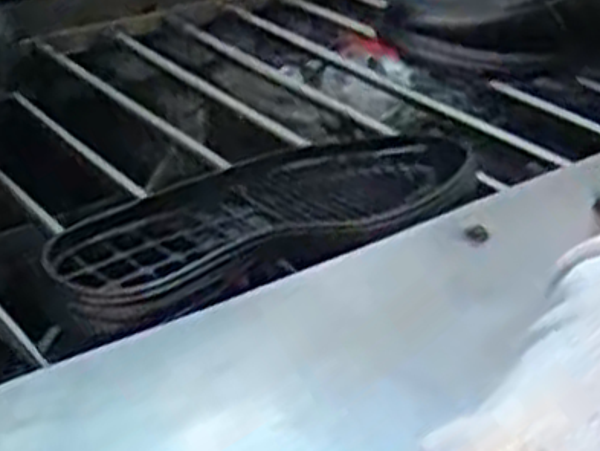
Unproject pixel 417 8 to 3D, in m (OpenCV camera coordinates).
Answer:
(0.097, -0.180, 0.896)

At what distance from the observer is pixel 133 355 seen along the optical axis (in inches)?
18.79

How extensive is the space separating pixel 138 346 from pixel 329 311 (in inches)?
3.82

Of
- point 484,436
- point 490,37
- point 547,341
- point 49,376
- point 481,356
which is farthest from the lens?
point 490,37

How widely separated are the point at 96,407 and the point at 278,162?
278 millimetres

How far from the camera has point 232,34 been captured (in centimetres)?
110.5

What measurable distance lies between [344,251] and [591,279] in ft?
0.942

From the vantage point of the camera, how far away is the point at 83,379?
458 millimetres

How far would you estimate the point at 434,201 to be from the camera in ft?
2.148

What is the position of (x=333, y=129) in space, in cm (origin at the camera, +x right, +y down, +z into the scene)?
(3.2, -9.2, 103.9)

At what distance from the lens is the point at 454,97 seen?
1.113 metres

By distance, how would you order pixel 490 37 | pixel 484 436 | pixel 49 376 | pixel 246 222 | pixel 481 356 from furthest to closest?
pixel 490 37 > pixel 246 222 > pixel 481 356 > pixel 49 376 > pixel 484 436

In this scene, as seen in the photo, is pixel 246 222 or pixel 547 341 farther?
pixel 246 222

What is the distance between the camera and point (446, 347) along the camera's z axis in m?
0.523

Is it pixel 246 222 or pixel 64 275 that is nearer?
pixel 64 275

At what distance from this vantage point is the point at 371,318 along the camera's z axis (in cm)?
52.5

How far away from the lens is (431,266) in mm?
570

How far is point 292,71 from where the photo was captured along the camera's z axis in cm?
113.6

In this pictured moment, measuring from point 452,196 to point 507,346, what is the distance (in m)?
0.155

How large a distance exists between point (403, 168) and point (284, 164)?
0.077m

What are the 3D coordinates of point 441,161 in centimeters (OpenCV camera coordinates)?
(9.1, -4.1, 70.1)

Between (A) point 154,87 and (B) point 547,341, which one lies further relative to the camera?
(A) point 154,87

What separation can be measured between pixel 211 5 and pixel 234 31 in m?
0.037
